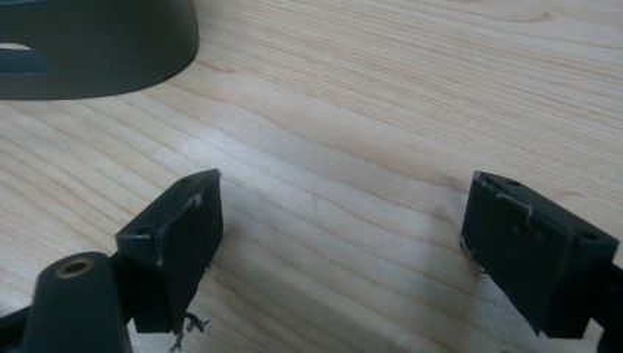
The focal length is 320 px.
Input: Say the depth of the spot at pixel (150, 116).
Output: Depth: 4.9 inches.
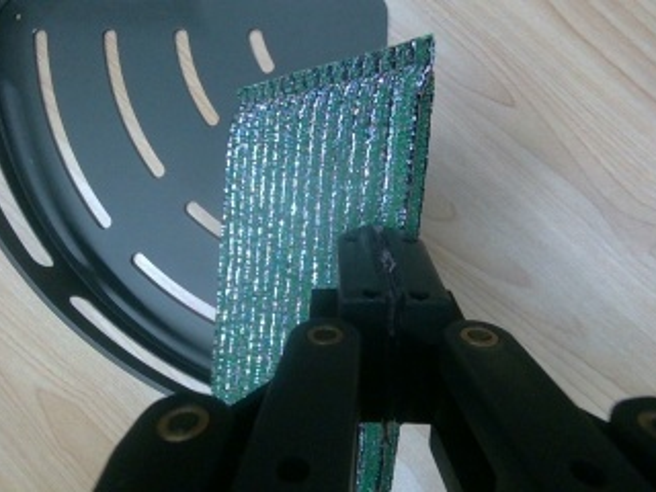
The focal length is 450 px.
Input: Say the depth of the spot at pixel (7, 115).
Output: Depth: 9.7 inches.
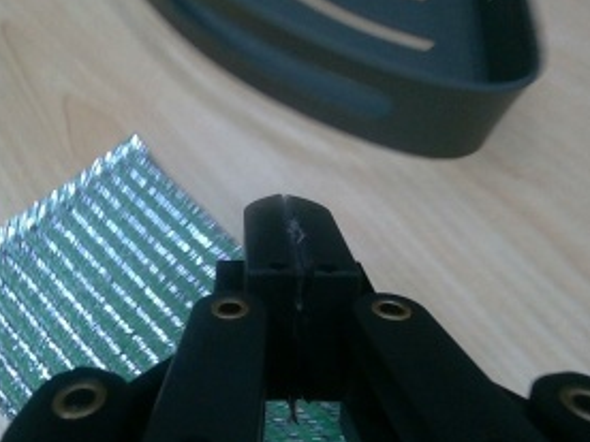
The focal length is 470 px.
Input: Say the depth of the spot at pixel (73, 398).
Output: Depth: 2.2 inches.
